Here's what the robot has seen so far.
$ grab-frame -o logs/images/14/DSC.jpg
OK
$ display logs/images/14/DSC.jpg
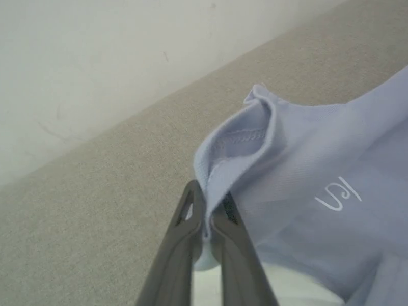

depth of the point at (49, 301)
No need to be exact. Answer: 23 centimeters
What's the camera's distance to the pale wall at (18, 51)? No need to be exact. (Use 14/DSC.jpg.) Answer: 37 centimeters
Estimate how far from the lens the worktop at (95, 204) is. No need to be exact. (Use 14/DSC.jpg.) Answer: 29 centimeters
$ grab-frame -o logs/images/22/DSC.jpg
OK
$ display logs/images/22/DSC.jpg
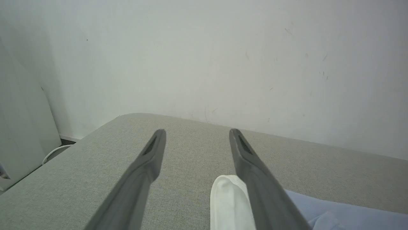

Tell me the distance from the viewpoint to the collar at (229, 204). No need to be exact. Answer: 24 centimeters
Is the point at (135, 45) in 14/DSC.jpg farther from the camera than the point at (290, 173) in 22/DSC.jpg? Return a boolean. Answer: True
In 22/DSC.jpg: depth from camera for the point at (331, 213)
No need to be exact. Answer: 24 centimeters
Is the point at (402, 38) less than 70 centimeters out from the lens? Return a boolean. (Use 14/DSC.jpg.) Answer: True
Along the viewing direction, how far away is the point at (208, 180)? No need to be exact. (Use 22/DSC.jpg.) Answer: 28 centimeters
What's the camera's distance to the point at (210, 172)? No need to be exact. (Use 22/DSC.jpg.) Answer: 30 centimeters
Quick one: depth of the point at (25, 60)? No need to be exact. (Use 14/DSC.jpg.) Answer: 38 centimeters
